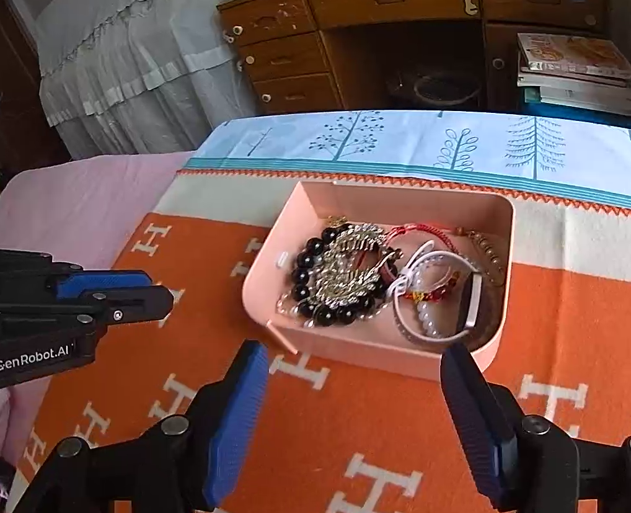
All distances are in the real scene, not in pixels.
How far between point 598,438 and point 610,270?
127mm

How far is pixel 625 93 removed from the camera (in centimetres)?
52.3

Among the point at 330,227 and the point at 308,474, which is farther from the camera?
the point at 330,227

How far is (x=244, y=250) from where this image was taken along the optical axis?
1.182 ft

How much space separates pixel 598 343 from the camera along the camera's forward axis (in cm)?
19.5

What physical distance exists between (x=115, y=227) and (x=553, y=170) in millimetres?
770

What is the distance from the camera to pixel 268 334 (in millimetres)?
293

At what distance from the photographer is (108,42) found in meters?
1.305

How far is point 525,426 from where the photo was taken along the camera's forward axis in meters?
0.069

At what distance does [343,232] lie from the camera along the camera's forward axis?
1.006 ft

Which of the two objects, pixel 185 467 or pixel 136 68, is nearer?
pixel 185 467

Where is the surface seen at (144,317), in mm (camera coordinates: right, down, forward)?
(-89, 31, 181)

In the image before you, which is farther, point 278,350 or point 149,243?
point 149,243

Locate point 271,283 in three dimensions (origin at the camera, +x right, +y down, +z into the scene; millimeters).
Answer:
(-34, 21, 294)

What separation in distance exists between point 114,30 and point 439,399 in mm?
1761

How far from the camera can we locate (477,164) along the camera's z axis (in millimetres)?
333

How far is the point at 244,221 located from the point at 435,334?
22.8cm

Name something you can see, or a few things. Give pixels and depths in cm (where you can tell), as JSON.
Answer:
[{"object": "white smartwatch", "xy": [471, 304], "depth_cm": 22.1}, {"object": "pink tray", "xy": [505, 229]}, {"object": "black bead bracelet", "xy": [304, 276]}, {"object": "wooden desk", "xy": [400, 12], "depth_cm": 89.2}, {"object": "gold hair comb", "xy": [356, 263], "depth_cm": 28.7}]
